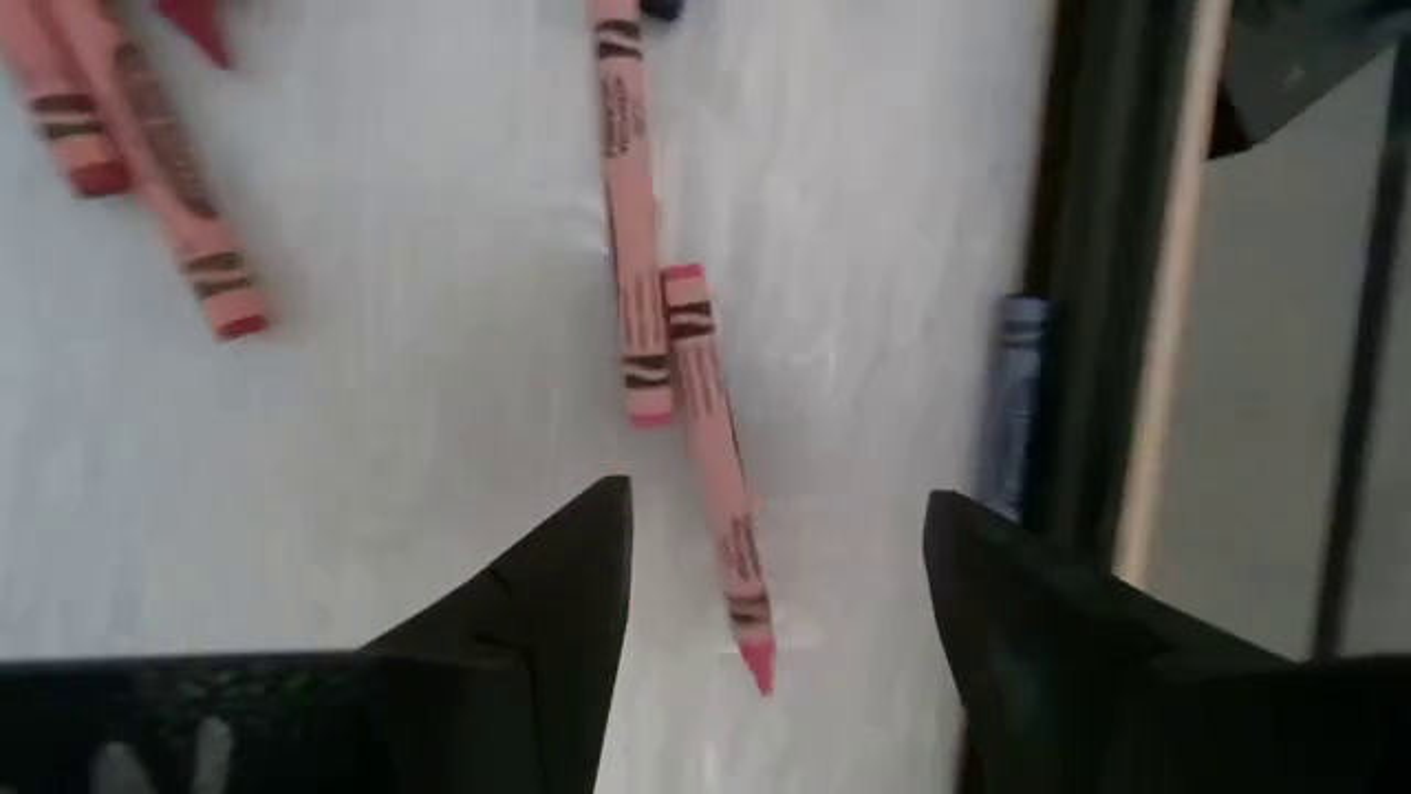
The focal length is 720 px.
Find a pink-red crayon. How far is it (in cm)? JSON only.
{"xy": [684, 279], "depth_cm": 13.8}
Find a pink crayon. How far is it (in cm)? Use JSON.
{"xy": [36, 56], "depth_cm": 11.2}
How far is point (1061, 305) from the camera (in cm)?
15.3
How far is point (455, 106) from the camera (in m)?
0.131
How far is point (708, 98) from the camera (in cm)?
14.1
